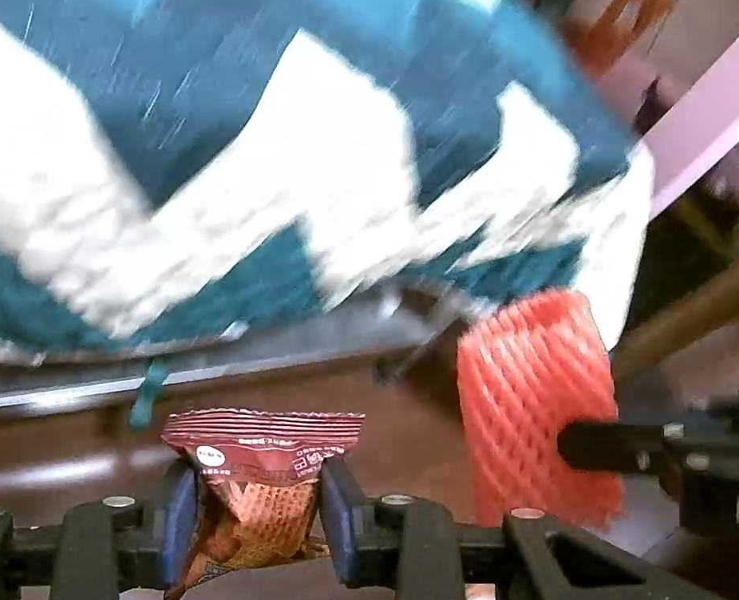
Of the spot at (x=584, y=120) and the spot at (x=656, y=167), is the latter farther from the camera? yes
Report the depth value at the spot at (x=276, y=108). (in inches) approx. 8.7 inches
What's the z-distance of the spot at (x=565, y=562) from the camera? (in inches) approx. 3.4 inches
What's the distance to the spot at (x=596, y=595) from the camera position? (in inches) approx. 2.7 inches
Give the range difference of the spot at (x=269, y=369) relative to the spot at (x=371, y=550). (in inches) approx. 15.1 inches
